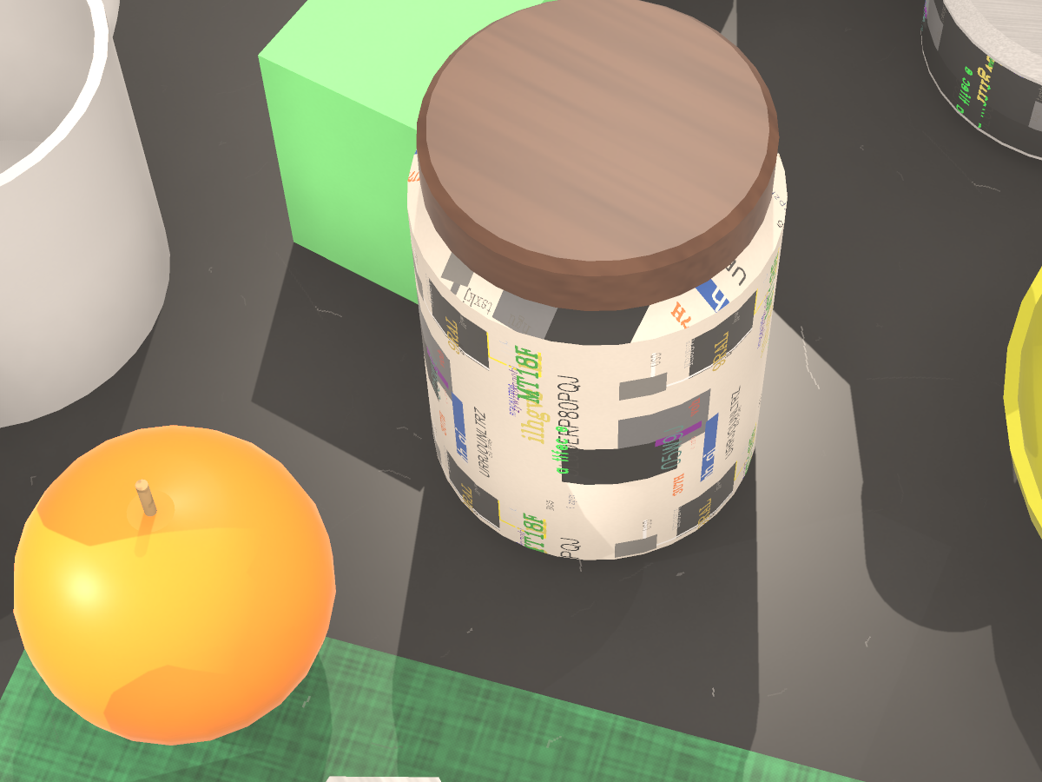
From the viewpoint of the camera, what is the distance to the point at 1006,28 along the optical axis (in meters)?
0.512

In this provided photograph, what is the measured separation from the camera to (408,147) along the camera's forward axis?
46.2cm

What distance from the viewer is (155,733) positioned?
16.62 inches

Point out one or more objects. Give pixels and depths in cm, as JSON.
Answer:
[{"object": "jar", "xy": [596, 272], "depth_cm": 38.3}]

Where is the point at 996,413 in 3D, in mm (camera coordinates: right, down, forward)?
(112, 5, 493)

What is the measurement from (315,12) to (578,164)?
0.352ft

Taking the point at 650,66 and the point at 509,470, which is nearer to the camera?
the point at 650,66

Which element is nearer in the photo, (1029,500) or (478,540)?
(1029,500)

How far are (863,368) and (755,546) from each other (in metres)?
0.056

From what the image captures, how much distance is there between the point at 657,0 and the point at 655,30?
15.9cm

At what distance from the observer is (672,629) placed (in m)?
0.464

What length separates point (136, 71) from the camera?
1.831ft

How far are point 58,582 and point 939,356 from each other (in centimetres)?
21.6

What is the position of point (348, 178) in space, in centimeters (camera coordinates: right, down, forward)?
(-4.0, -4.9, 48.7)

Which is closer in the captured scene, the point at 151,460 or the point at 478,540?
the point at 151,460

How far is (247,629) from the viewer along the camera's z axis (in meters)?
0.412

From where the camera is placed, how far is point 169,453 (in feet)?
1.387

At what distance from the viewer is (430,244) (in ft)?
1.338
